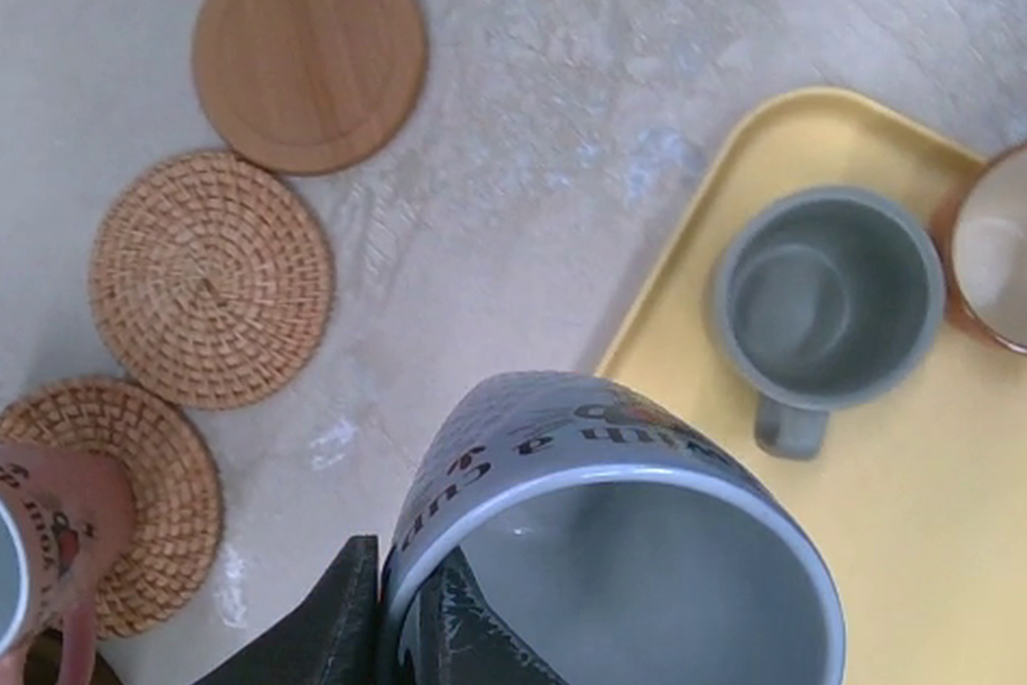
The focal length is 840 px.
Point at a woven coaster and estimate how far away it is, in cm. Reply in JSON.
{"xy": [212, 273], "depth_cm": 32.5}
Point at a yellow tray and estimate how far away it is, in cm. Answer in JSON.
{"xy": [963, 502], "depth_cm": 30.0}
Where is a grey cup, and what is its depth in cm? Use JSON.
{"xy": [827, 294], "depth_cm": 29.4}
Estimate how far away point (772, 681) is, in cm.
13.3
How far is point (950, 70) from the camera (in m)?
0.293
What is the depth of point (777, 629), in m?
0.134
